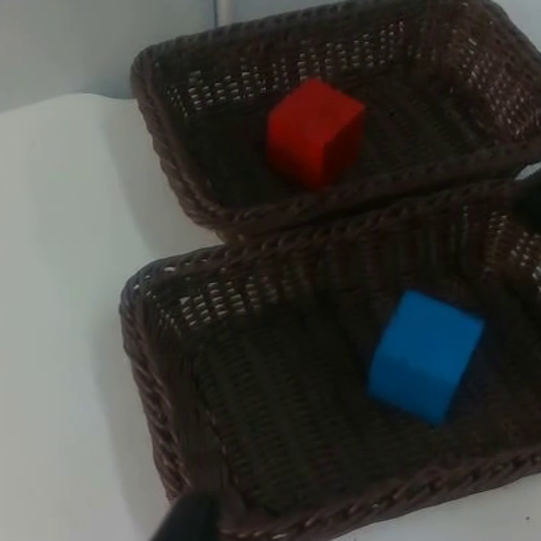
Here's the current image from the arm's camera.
Would the left-right distance between the blue cube seen at 423,354 and the red cube seen at 313,130 start shrinking if the blue cube seen at 423,354 rolled toward the right of the picture?
=> no
Sliding the blue cube seen at 423,354 straight sideways in the image until it meets the red cube seen at 313,130, which direction would it travel: right or left?
=> left
Cropping in from just one edge, from which edge, top or bottom, would the blue cube seen at 423,354 survive longer than the red cube seen at 313,130?
=> top
